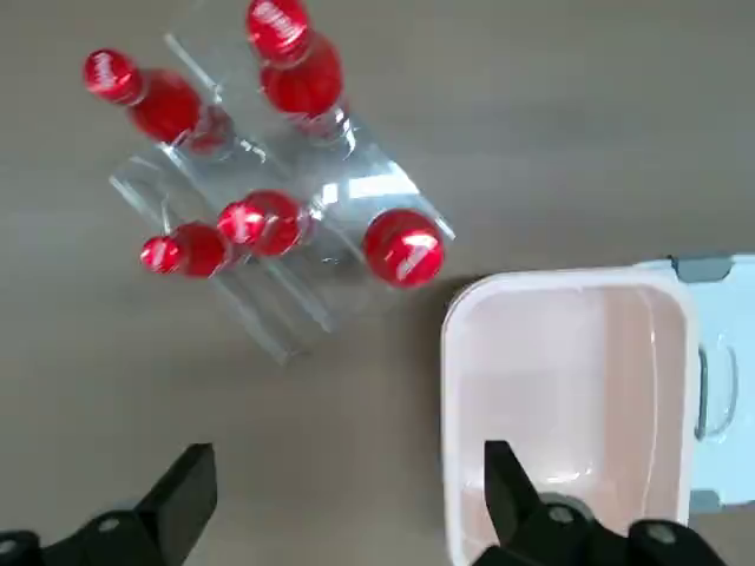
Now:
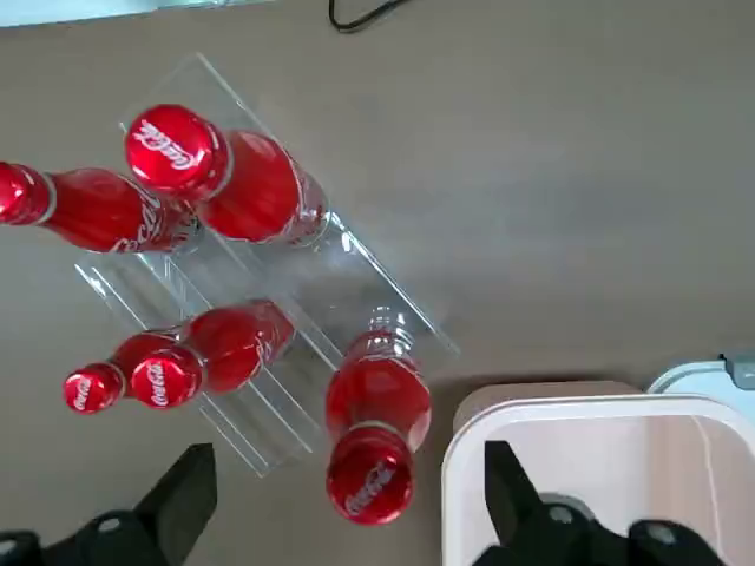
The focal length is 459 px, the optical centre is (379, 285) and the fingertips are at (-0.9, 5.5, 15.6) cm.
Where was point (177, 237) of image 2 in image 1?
[218, 140]
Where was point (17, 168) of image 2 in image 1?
[121, 57]
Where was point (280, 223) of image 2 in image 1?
[328, 105]
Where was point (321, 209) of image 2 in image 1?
[346, 113]
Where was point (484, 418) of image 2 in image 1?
[477, 287]
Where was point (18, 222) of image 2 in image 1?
[123, 100]
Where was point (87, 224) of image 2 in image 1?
[162, 115]
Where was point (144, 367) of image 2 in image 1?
[229, 212]
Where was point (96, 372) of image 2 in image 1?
[168, 239]
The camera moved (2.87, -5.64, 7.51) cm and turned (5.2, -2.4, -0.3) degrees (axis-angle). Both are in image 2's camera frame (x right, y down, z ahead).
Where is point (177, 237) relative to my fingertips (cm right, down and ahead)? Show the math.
Same point in image 1: (218, 140)
Lens distortion: small
Corrected for the turn = (218, 140) rotated by (-5.2, 2.4, 0.3) degrees = (243, 186)
Shift in x = 243 - 177 = 66 px
Pixels from centre = 243 - 379 = -136 px
Depth = (focal length * move right - pixels from centre * move ahead) / shift = (459 * 2.87 - (-136) * 7.51) / 66 = (1317.33 - (-1021.36)) / 66 = 2338.69 / 66 = 35.4 cm
Right of the camera = (x - centre x) * depth / focal length = (177 - 379) * 35.4 / 459 = -15.6 cm
Down from the camera = (y - centre y) * depth / focal length = (237 - 285) * 35.4 / 459 = -3.7 cm
From the fingertips = (right, down, depth) - fingertips = (-15.6, -3.7, 35.4) - (-0.9, 5.5, 15.6) = (-14.7, -9.2, 19.8) cm
Between the fingers? no
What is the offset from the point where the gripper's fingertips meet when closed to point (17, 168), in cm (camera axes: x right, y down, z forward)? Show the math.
Same point in image 1: (121, 57)
Lens distortion: small
Corrected for the turn = (121, 57) rotated by (-5.2, 2.4, 0.3) degrees = (156, 110)
Shift in x = 156 - 17 = 139 px
Pixels from centre = 156 - 379 = -223 px
Depth = (focal length * move right - pixels from centre * move ahead) / shift = (459 * 2.87 - (-223) * 7.51) / 139 = (1317.33 - (-1674.73)) / 139 = 2992.06 / 139 = 21.5 cm
Right of the camera: about -17.2 cm
Down from the camera: about -5.6 cm
From the fingertips = (right, down, depth) - fingertips = (-17.2, -5.6, 21.5) - (-0.9, 5.5, 15.6) = (-16.3, -11.1, 5.9) cm
Between the fingers? no
